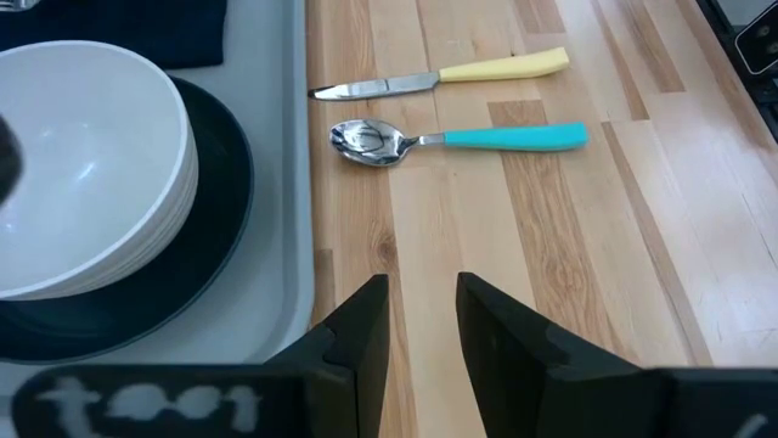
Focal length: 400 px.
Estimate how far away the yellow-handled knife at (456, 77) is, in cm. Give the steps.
Actual span ≈ 20.5 cm
Edge pixels: (325, 99), (568, 59)
Span in the image = √((568 - 325)² + (99 - 59)²) = 246 px
Distance from the camera = focal length × actual span / span in the image = 400 × 20.5 / 246 = 33.3 cm
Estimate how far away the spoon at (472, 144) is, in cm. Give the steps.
Actual span ≈ 19.3 cm
Edge pixels: (331, 142), (581, 146)
Span in the image = √((581 - 331)² + (146 - 142)²) = 250 px
Distance from the camera = focal length × actual span / span in the image = 400 × 19.3 / 250 = 30.9 cm
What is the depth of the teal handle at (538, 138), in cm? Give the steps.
Actual span ≈ 10.9 cm
Edge pixels: (447, 144), (588, 135)
Span in the image = √((588 - 447)² + (144 - 135)²) = 141 px
Distance from the camera = focal length × actual span / span in the image = 400 × 10.9 / 141 = 30.9 cm
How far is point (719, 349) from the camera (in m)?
0.255
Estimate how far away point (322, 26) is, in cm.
35.1
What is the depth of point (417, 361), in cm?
24.5
